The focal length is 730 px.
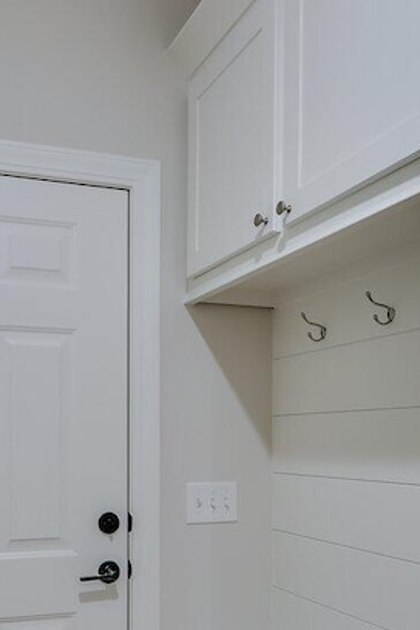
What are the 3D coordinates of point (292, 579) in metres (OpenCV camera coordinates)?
(0.24, 0.75, 2.01)

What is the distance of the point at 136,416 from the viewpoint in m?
2.01

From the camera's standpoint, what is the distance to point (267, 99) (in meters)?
1.73

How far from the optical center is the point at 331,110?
1487 millimetres

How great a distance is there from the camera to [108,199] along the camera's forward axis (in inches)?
82.5

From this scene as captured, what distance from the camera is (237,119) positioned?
1.87 m

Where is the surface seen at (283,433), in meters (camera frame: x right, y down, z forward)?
(0.21, 0.35, 2.14)

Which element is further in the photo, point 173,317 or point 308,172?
point 173,317

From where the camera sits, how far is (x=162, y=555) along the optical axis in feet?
6.50

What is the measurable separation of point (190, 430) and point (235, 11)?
1.05 meters

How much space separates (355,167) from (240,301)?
807 mm

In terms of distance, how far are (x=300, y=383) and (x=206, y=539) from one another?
20.5 inches

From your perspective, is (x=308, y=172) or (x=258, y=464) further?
(x=258, y=464)

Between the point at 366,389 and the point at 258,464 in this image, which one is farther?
the point at 258,464

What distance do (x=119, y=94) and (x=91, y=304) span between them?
23.6 inches

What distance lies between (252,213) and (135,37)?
2.54ft

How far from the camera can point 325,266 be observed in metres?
1.82

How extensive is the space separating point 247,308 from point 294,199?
665mm

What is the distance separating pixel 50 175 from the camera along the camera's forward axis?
2.02m

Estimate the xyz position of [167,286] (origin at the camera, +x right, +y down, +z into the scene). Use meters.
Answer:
(-0.13, -0.07, 2.11)

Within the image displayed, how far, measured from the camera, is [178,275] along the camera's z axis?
214cm
